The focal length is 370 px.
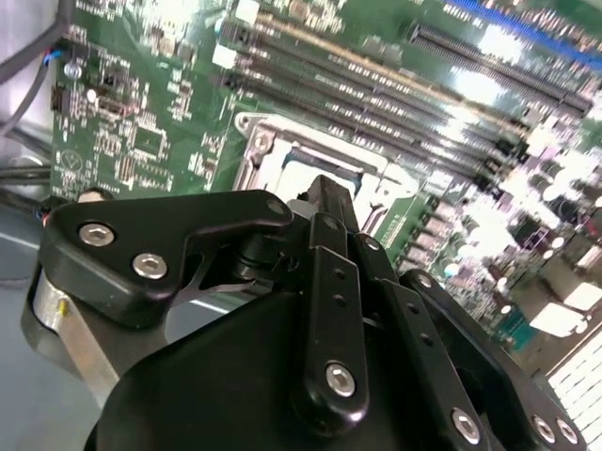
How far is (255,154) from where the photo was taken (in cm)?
19.5

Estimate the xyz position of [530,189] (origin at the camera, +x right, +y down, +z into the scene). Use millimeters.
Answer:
(125, -18, 199)

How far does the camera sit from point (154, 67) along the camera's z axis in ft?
0.597

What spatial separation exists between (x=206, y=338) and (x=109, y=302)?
0.019 m

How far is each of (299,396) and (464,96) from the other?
0.543 feet

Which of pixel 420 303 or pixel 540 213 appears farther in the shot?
pixel 540 213

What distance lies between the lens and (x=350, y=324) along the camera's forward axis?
0.079 meters

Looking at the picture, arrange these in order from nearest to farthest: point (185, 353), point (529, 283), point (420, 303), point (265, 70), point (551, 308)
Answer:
point (185, 353)
point (420, 303)
point (265, 70)
point (551, 308)
point (529, 283)

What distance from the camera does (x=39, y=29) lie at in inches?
7.47

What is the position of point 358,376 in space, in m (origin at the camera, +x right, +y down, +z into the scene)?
(0.011, 0.028, 0.067)

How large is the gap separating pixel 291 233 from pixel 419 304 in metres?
0.043

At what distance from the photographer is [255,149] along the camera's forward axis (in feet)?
0.635

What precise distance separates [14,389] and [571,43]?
0.952ft

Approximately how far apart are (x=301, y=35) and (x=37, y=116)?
6.36 inches

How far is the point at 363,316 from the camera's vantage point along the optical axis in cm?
10.4

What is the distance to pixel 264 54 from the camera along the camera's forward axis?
171 millimetres

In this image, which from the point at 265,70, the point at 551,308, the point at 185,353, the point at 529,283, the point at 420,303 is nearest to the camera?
the point at 185,353

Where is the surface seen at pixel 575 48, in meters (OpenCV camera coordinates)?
(0.123, -0.078, 0.165)

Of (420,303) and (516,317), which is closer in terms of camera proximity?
(420,303)

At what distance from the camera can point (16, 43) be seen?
194mm

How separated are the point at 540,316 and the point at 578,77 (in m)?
0.123

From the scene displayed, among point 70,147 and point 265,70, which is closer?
point 265,70

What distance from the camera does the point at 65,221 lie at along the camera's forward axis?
7.3 cm
